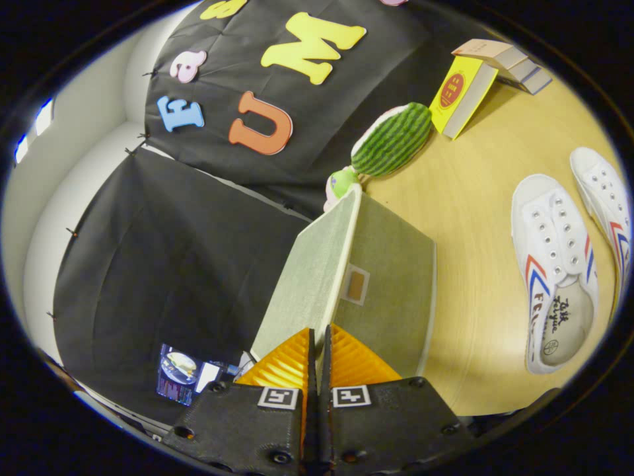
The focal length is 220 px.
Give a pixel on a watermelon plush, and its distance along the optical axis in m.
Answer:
(391,139), 0.462 m

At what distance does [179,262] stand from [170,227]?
238 mm

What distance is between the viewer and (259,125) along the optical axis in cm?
84.3

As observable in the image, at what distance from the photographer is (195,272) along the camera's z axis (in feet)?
3.39

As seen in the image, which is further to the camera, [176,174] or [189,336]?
[176,174]

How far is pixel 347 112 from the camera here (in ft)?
2.23

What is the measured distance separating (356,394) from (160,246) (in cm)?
130.0

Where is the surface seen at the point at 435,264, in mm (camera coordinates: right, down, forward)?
(180, 44, 293)

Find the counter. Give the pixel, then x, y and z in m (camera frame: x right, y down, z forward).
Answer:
(471,198), at (0.249, -0.076, 0.282)

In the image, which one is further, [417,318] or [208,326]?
[208,326]

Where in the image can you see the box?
(386, 284)

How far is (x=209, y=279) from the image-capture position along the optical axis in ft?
3.43

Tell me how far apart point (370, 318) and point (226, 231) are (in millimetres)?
1079

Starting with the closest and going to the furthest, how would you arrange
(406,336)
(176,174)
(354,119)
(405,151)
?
(406,336), (405,151), (354,119), (176,174)

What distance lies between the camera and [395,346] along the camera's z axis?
193 mm

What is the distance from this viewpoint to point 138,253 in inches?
36.81

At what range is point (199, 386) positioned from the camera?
2.265 feet

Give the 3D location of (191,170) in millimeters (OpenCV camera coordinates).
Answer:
(-785, -488, 1134)

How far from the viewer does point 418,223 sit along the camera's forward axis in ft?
1.30

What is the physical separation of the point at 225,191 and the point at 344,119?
0.79 metres
